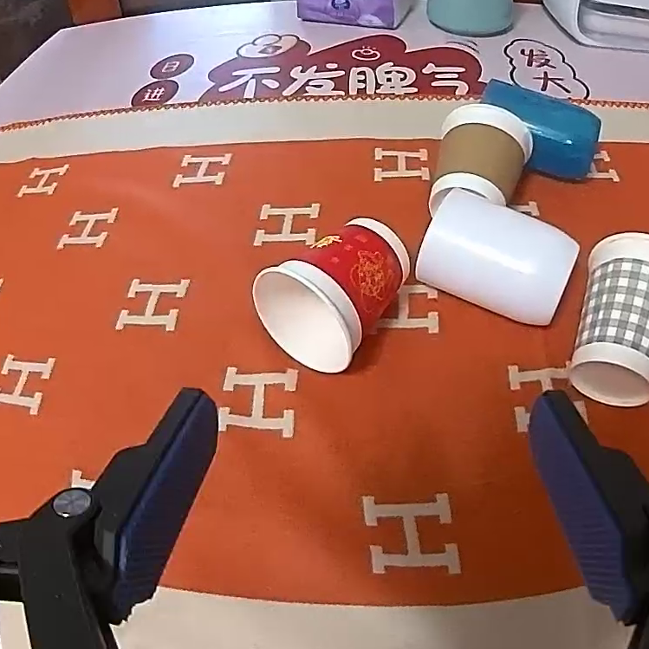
If the robot picked up the brown cup at (487, 144) and carried it over to the red paper cup at (319, 301), would it move up or down in the image?
down
Which way across the photo must the red paper cup at (319, 301) be dragged so that it reaches the brown cup at (487, 144)? Answer right or left.
right
Based on the image, is the red paper cup at (319, 301) more than 3.7 centimeters across? Yes or no?
yes
